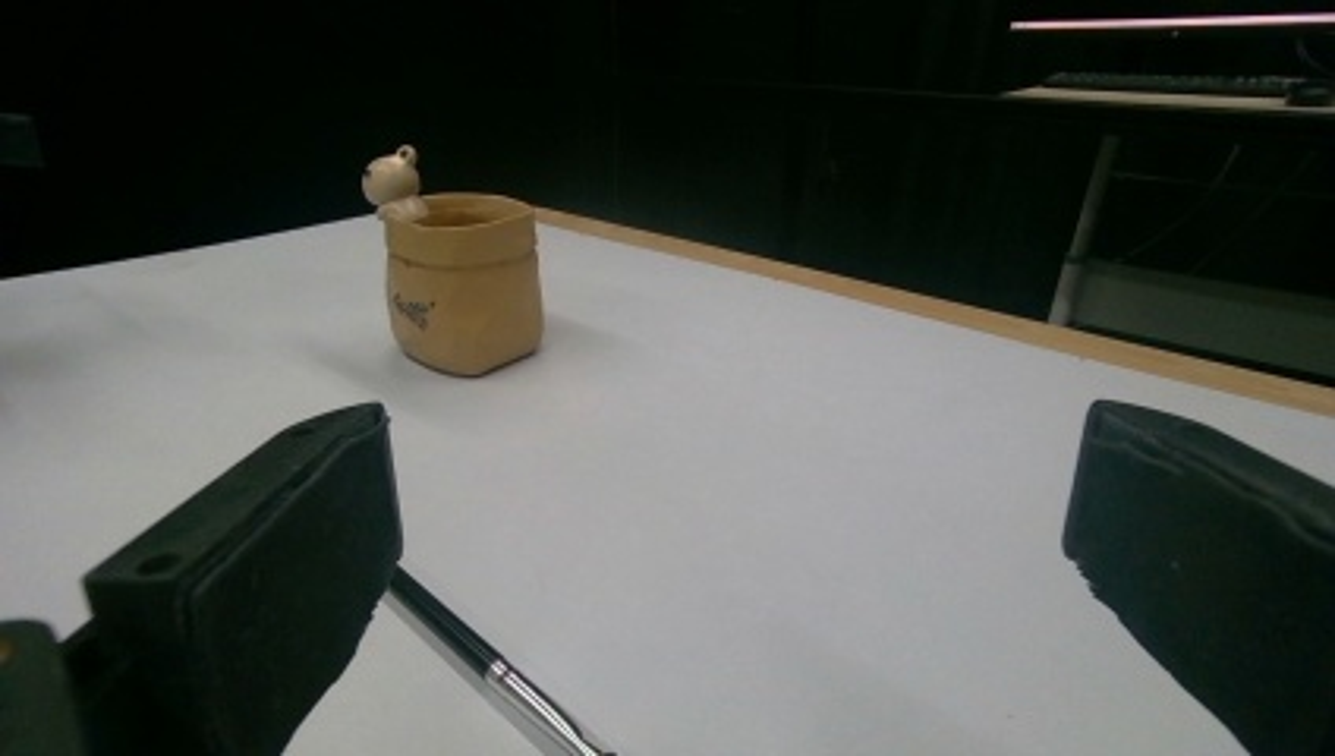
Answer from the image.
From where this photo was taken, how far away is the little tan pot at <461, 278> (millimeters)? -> 327 mm
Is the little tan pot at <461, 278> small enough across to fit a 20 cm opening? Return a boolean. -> True
